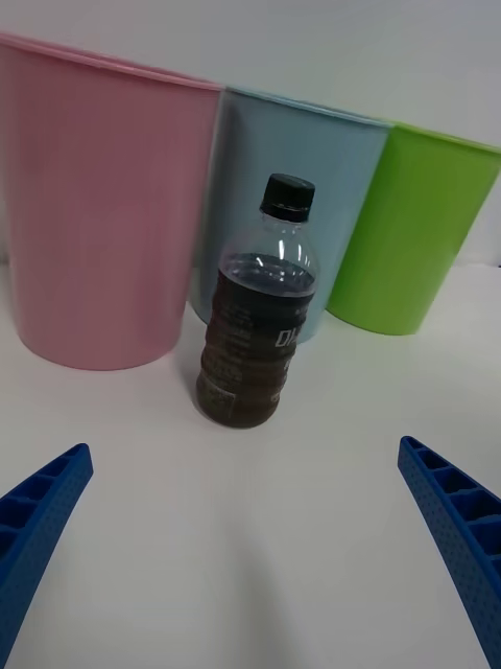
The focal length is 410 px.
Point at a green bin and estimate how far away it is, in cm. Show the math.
Position in the image: (419, 247)
Edges: (377, 332), (450, 137)
Size in pixels = √((450 − 377)² + (332 − 137)²) = 208 px
Real size ≈ 22.1 cm
Depth = focal length × real size / size in pixels = 410 × 22.1 / 208 = 43.6 cm
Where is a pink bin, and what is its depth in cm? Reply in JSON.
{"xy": [98, 210], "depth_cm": 27.3}
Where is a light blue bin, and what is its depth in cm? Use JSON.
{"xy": [339, 162], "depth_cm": 33.5}
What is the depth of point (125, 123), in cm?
24.8
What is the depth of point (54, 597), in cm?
19.3
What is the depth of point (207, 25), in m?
0.402
